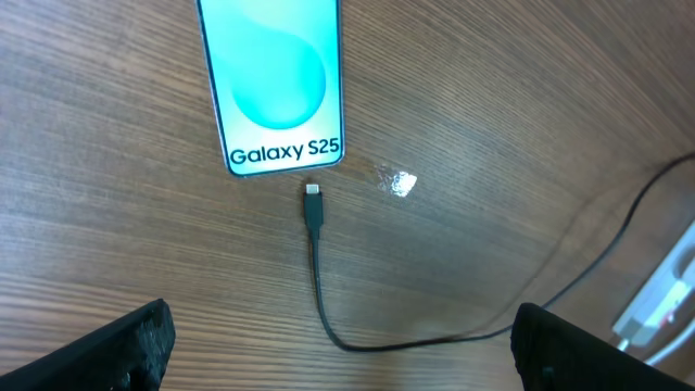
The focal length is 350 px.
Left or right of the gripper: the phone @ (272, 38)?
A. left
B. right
A
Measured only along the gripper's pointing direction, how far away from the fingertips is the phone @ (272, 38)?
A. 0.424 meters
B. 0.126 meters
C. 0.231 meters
B
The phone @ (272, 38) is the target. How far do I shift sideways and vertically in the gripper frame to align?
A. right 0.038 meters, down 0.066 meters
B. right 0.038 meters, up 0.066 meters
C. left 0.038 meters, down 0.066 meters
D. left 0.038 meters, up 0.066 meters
D
